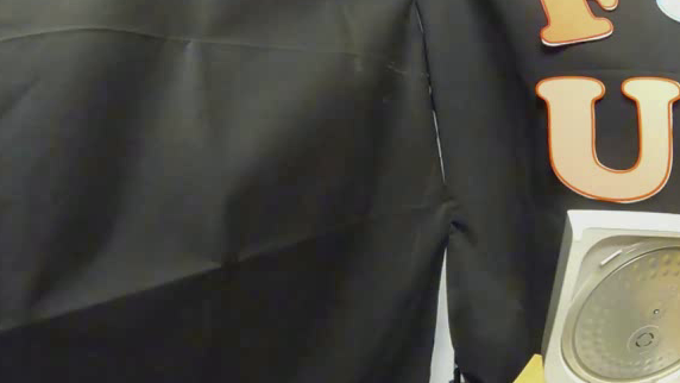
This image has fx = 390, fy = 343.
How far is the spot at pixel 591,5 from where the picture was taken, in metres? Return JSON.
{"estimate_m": 0.650}
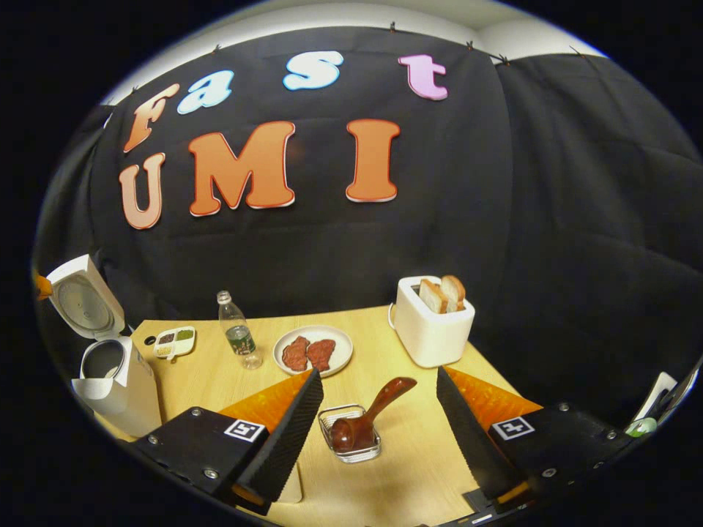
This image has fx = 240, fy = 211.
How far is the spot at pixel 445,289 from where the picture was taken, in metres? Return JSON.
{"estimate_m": 0.488}
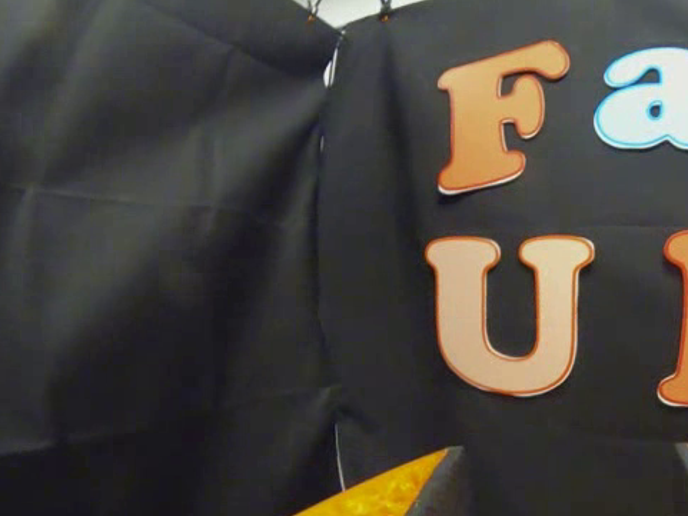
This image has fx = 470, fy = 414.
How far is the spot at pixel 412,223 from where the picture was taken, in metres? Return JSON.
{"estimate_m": 0.953}
